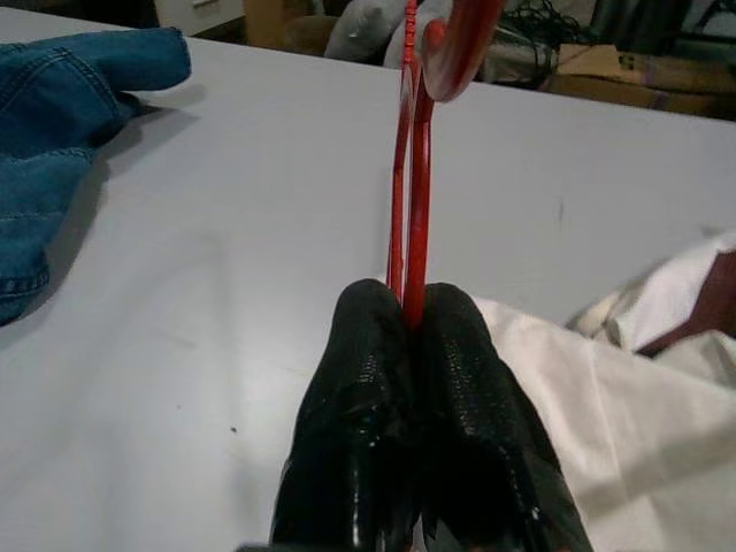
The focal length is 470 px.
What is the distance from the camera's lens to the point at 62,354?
0.232 m

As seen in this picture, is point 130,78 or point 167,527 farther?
point 130,78

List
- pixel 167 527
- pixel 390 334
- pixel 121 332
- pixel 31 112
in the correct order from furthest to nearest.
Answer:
1. pixel 31 112
2. pixel 121 332
3. pixel 167 527
4. pixel 390 334

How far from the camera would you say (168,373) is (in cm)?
22.6

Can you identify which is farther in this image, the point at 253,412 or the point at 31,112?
the point at 31,112

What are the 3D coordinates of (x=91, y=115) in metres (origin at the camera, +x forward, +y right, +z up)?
(0.362, -0.212, 0.118)

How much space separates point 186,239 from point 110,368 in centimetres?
10.3

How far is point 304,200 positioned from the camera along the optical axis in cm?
34.3

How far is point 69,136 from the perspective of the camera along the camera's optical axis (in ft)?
1.162

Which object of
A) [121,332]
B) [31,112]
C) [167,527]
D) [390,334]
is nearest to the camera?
[390,334]

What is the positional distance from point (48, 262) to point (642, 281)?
363mm

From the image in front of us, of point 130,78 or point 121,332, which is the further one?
point 130,78

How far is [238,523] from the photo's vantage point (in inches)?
6.95

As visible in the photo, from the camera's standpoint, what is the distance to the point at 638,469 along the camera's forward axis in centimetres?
17.9

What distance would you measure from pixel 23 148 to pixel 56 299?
15.3cm

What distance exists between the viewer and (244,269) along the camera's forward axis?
0.932ft

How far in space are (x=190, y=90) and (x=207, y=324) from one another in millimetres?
332

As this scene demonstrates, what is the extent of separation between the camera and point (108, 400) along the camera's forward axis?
0.700 feet

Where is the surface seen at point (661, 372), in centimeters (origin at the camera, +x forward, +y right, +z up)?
(21.3, 13.5, -4.8)

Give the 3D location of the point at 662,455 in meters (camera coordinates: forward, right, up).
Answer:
(0.180, 0.115, -0.073)

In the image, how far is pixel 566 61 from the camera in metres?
1.350

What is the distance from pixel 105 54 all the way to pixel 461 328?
1.352 ft

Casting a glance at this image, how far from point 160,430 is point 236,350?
51 mm
